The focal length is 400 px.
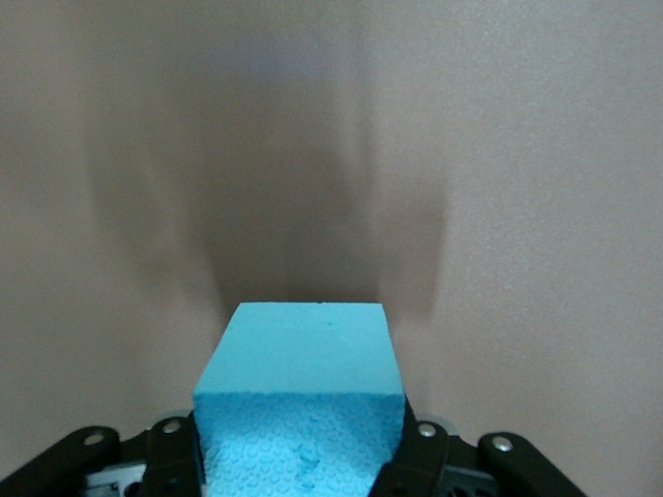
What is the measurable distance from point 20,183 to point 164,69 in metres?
0.09

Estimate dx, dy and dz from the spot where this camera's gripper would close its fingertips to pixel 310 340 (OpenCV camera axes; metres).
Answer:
(0.002, -0.033, -0.029)

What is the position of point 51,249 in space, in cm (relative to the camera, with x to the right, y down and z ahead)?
(-13.1, -0.2, 18.3)

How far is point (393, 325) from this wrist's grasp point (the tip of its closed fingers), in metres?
0.05

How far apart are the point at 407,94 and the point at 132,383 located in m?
0.19

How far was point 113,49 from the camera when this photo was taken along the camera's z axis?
0.504ft

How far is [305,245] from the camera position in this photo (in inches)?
6.56

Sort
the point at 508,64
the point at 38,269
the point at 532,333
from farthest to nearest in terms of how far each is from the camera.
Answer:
the point at 38,269 → the point at 532,333 → the point at 508,64

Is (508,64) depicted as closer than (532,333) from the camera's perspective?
Yes

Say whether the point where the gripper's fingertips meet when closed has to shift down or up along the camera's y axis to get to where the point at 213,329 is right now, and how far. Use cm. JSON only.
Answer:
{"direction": "up", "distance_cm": 2.7}

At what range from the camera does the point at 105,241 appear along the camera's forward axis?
179 mm

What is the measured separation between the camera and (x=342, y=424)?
0.11 meters

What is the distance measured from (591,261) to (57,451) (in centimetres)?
18.2

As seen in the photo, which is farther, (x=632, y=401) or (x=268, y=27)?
(x=632, y=401)

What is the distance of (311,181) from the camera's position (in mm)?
158

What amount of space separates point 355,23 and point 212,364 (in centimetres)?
12.4

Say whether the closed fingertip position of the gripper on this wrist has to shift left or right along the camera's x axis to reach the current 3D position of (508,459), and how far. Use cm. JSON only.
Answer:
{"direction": "right", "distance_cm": 5.4}

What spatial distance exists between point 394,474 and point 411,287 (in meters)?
0.09

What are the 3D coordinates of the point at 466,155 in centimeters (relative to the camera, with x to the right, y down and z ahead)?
(4.9, -3.6, 14.8)

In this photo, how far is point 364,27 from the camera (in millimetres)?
140

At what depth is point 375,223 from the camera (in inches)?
6.29

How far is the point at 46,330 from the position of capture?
19.8 centimetres

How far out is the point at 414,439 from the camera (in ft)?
0.36

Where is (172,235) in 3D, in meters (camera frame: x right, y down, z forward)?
(-0.070, -0.008, 0.173)

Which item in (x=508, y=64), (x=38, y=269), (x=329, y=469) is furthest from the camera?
(x=38, y=269)

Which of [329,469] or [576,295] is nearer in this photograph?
[329,469]

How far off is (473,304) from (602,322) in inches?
1.99
